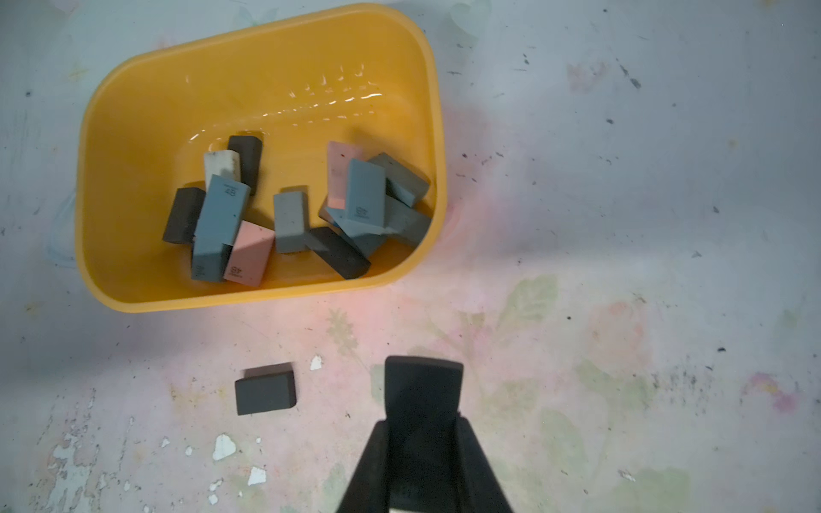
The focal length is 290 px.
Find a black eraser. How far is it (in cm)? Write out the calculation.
Location: (266, 392)
Opposite edges: (236, 396), (295, 388)
Apparent span = sqrt((295 - 236)**2 + (396 - 388)**2) = 60 px
Actual span ~ 4.8 cm
Depth = focal length * actual span / apparent span = 290 * 4.8 / 60 = 23.2 cm
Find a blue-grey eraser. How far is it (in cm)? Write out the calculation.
Location: (226, 196)
Opposite edges: (203, 205), (242, 216)
Apparent span = sqrt((242 - 203)**2 + (216 - 205)**2) = 41 px
Actual span ~ 2.9 cm
Depth = focal length * actual span / apparent span = 290 * 2.9 / 41 = 20.5 cm
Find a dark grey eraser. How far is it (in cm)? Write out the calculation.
Location: (189, 196)
Opposite edges: (176, 243), (192, 187)
Apparent span = sqrt((192 - 176)**2 + (243 - 187)**2) = 58 px
Actual span ~ 4.5 cm
Depth = focal length * actual span / apparent span = 290 * 4.5 / 58 = 22.5 cm
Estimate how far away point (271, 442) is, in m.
0.229
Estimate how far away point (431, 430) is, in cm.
8.7
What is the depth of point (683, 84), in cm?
21.0
